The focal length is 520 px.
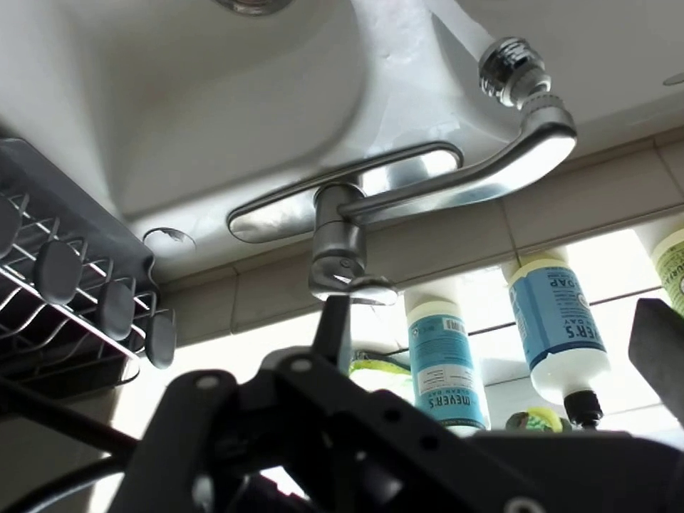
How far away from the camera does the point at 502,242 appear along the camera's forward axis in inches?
19.41

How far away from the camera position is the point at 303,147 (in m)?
0.498

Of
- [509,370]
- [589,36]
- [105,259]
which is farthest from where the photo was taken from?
[509,370]

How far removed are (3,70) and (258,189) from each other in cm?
23.7

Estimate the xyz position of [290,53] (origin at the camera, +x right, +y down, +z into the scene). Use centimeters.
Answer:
(-6.0, -24.0, 62.4)

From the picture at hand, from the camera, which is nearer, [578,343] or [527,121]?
[527,121]

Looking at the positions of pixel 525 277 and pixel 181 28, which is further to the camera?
pixel 181 28

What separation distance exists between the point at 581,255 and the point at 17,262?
486mm

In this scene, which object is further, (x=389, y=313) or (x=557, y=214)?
(x=389, y=313)

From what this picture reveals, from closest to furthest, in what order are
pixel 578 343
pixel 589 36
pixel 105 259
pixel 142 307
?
pixel 578 343, pixel 589 36, pixel 105 259, pixel 142 307

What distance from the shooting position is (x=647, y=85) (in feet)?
1.515

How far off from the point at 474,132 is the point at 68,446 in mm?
514

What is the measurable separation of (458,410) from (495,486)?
0.400 metres

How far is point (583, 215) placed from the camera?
47.3 centimetres

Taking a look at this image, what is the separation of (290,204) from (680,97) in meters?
0.383

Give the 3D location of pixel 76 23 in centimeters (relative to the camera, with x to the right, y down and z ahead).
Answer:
(-28.4, -25.1, 59.4)

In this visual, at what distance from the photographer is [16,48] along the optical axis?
51.0 centimetres

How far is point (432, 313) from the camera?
0.516 metres

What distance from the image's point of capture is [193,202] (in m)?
0.542

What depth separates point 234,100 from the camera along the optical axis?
2.018 feet

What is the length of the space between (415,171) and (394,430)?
17.10 inches

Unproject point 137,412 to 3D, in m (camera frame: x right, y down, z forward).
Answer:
(-0.218, 0.169, 0.585)

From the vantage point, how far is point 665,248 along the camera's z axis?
45.5 cm
